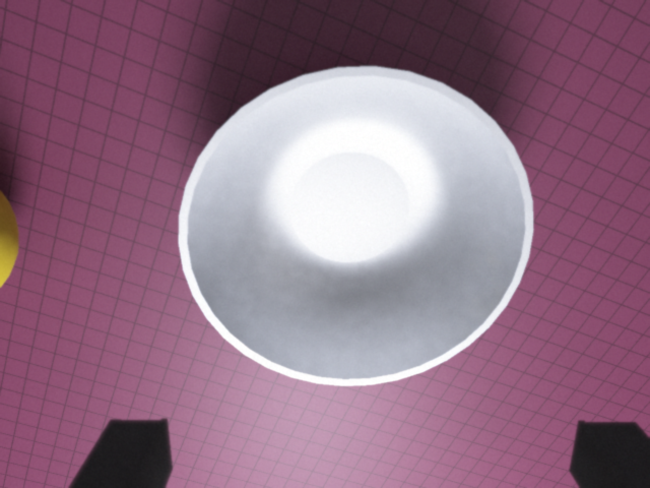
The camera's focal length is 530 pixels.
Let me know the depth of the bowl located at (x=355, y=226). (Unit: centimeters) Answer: Around 24.0 cm.
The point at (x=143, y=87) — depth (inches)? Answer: Around 8.4 in.
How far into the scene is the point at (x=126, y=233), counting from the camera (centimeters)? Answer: Around 24.3 cm.
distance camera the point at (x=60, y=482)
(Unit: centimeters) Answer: Around 31.6 cm.
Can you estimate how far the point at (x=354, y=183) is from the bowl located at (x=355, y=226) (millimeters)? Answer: Around 21 mm.
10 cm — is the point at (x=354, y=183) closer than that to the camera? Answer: No.
